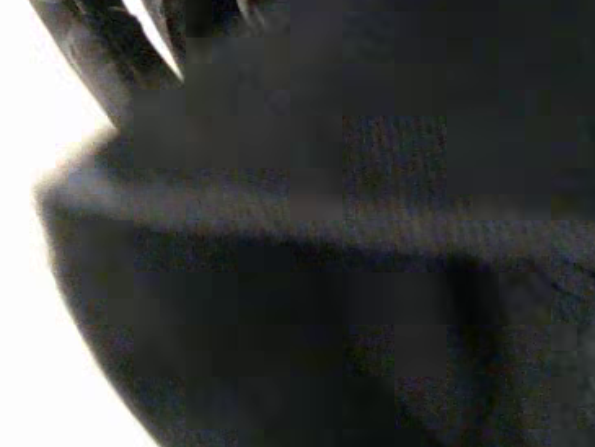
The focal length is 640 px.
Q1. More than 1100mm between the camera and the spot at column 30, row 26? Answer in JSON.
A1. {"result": false}

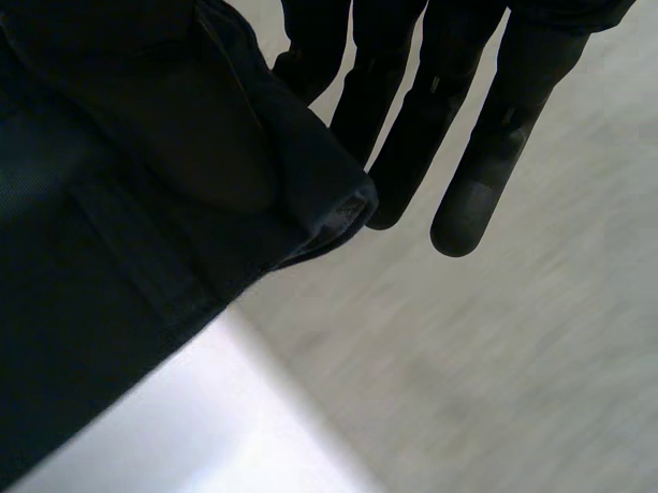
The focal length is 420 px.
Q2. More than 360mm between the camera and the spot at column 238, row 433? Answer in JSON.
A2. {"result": true}

